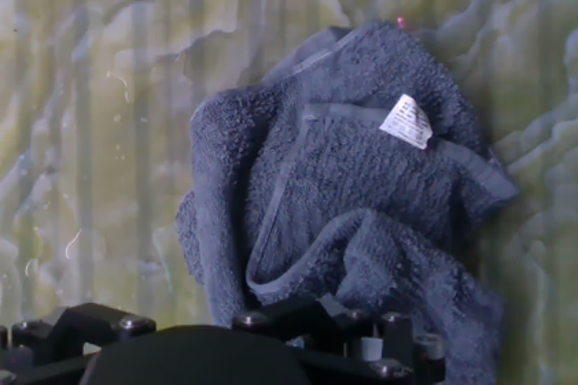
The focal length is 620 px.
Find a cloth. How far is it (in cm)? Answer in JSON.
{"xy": [327, 208], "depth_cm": 37.3}
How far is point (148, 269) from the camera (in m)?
0.425
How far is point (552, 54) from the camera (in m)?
0.430
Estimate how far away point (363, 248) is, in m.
0.341
